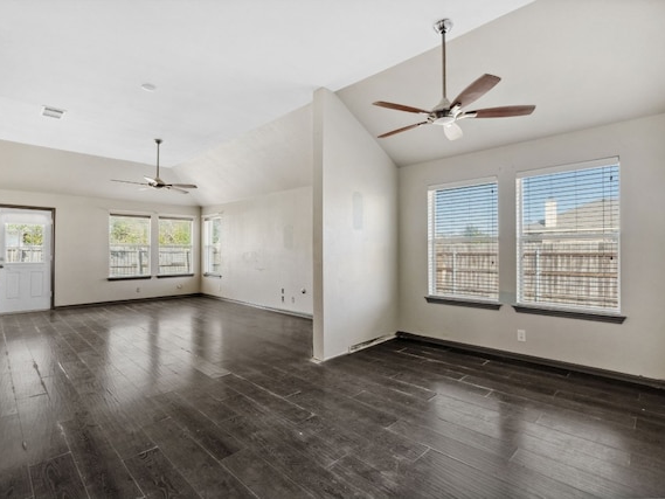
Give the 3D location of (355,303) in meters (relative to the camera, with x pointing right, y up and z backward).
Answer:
(0.30, -0.68, -4.36)

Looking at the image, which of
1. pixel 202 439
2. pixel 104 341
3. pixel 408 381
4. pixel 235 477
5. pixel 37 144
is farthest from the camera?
pixel 37 144

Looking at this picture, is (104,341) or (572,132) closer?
(572,132)

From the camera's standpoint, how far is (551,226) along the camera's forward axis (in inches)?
150

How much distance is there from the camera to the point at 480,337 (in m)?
4.27

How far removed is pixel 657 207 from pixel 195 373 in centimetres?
475

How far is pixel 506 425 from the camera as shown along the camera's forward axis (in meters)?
2.55

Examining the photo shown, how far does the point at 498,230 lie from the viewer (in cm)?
416

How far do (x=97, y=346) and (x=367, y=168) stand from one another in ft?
14.1

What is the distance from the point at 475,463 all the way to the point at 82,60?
15.3ft

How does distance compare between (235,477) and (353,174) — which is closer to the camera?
(235,477)

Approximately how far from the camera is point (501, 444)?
7.55ft

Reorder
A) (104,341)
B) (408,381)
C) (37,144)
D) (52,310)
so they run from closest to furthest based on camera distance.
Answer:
(408,381), (104,341), (37,144), (52,310)

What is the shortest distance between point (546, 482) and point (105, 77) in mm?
5064

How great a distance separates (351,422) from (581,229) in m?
3.07

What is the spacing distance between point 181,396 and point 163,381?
0.48m

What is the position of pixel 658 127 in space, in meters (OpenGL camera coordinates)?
(3.00, 1.12, -3.17)

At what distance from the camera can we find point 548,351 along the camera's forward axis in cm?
377

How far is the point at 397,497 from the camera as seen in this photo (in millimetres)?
1810

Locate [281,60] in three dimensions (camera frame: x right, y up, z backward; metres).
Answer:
(-0.50, 1.83, -3.32)

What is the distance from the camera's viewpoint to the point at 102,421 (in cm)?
260

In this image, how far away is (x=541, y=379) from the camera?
3.42 meters

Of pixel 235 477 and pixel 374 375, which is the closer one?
pixel 235 477
